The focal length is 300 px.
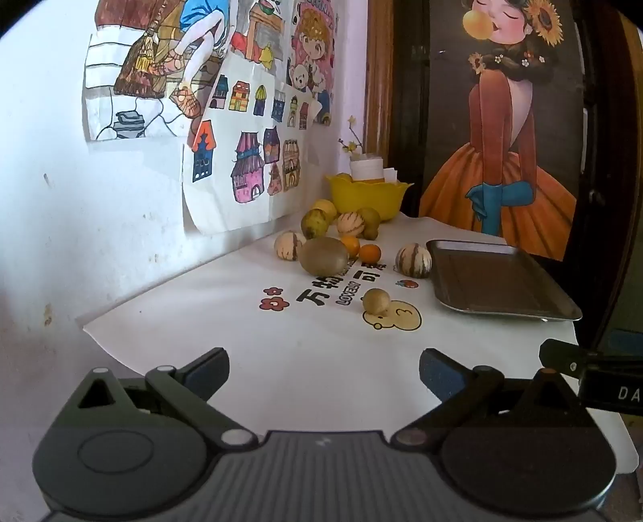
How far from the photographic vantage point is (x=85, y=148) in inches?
7.27

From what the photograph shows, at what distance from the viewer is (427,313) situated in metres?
0.308

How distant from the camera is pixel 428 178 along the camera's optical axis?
3.093 ft

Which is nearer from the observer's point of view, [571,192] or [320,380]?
[320,380]

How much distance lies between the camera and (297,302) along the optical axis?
31.7 cm

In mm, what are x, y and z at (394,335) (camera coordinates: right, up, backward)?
(65, -53, -268)

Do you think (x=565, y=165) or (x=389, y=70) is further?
(x=565, y=165)

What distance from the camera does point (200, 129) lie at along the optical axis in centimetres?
31.5

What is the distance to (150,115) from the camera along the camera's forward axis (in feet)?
0.799

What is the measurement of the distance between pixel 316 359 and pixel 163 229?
233mm

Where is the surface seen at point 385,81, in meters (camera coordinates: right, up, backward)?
(0.169, 0.546, -0.681)

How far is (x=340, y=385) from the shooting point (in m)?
0.205

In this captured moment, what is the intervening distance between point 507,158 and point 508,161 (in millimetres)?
11

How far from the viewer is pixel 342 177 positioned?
2.321ft

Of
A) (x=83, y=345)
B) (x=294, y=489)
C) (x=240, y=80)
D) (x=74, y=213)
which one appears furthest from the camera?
(x=240, y=80)

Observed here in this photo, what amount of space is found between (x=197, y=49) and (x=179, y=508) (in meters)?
0.411

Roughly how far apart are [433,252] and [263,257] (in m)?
0.279

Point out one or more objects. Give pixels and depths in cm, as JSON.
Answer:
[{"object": "brown kiwi", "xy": [324, 256], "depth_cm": 36.7}, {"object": "white table", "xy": [306, 353], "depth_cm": 23.7}, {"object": "yellow bowl", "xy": [368, 197], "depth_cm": 64.5}, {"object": "empty metal tray", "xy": [498, 281], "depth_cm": 40.0}, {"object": "small tan fruit", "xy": [376, 301], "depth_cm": 29.3}]
